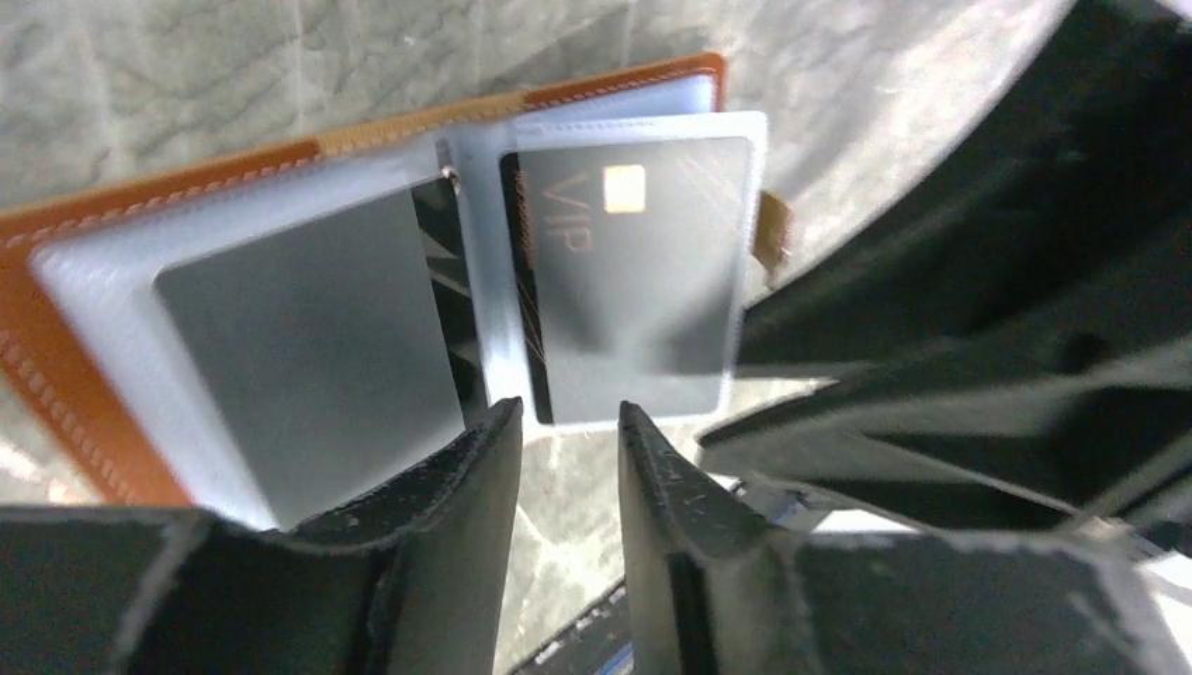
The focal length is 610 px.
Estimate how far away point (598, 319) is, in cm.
15.6
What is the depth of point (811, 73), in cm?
19.2
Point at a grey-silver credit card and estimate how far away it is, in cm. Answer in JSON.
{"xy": [627, 211], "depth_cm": 13.7}
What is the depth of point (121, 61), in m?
0.09
